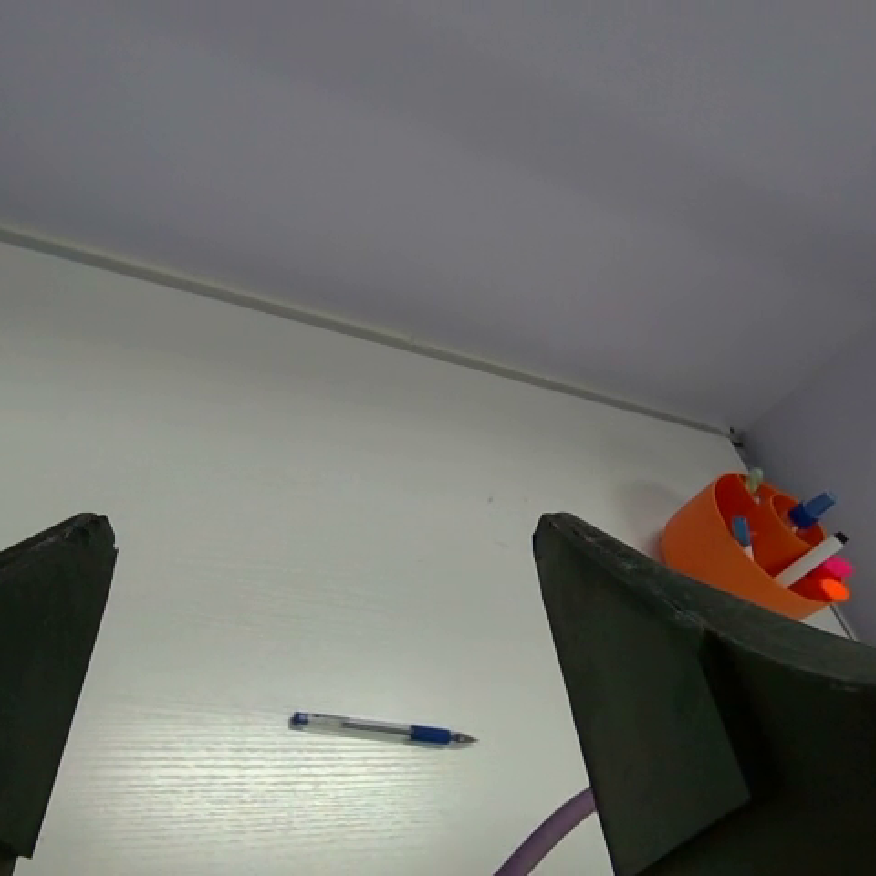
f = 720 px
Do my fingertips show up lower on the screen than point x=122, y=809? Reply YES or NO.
NO
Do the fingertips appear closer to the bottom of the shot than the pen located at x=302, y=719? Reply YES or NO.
NO
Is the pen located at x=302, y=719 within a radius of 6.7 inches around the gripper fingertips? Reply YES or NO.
NO
